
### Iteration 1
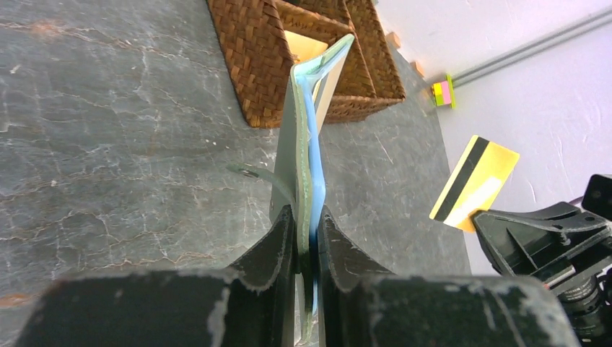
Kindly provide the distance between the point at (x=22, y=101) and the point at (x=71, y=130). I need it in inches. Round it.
1
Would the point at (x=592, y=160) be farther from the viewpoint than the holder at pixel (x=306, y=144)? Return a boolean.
True

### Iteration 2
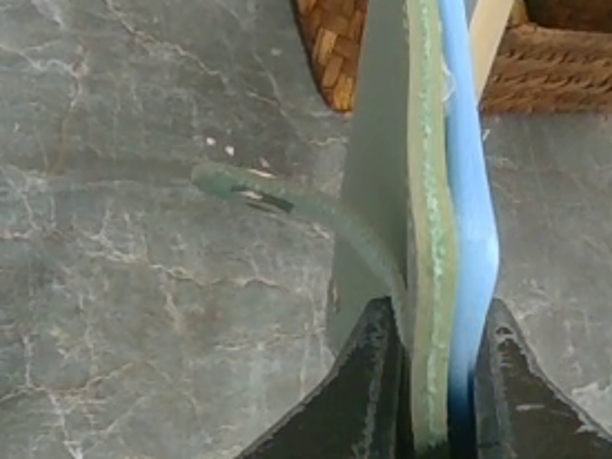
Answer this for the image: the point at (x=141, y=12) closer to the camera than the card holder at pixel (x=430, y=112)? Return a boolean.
False

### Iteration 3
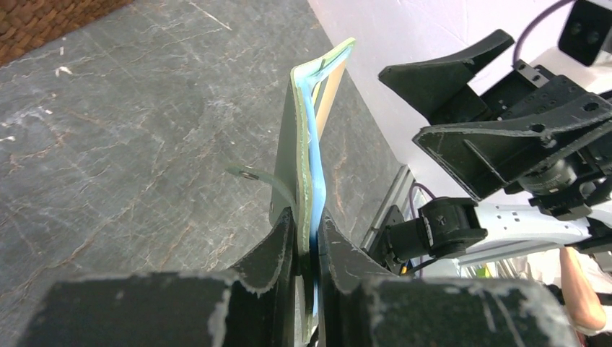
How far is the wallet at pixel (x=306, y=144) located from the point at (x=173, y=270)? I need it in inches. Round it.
8
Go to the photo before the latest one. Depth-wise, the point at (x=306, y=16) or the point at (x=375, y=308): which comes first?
point at (x=375, y=308)
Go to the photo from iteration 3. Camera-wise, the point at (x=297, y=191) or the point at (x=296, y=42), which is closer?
point at (x=297, y=191)
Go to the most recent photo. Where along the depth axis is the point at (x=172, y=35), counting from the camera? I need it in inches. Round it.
14
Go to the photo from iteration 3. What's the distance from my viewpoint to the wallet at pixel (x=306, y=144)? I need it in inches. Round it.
5
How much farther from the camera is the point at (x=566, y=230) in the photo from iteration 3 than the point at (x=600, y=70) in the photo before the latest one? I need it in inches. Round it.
4
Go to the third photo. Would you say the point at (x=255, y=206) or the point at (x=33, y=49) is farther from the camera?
point at (x=255, y=206)
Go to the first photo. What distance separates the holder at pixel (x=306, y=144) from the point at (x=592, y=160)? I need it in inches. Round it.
32
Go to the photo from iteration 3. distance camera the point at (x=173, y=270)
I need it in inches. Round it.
10
